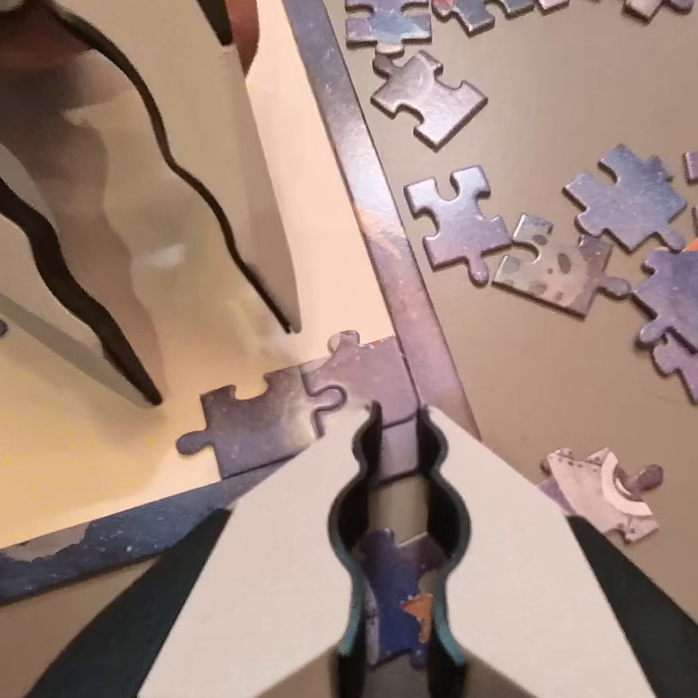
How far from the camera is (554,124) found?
0.646 ft

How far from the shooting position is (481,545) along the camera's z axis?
0.08m

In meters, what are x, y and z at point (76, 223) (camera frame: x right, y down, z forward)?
(-0.088, -0.037, 0.197)

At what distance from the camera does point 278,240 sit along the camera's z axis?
0.15 metres

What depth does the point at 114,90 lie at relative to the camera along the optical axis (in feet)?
0.71

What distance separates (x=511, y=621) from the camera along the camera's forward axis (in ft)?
0.21

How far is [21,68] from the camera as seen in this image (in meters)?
0.18

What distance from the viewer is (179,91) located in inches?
5.09

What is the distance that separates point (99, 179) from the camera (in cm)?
20.3

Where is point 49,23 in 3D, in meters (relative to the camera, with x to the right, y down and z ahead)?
(-0.076, -0.080, 0.167)

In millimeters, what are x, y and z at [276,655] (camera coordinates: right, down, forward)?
(-9, 41, 63)

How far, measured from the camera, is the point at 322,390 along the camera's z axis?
0.538ft
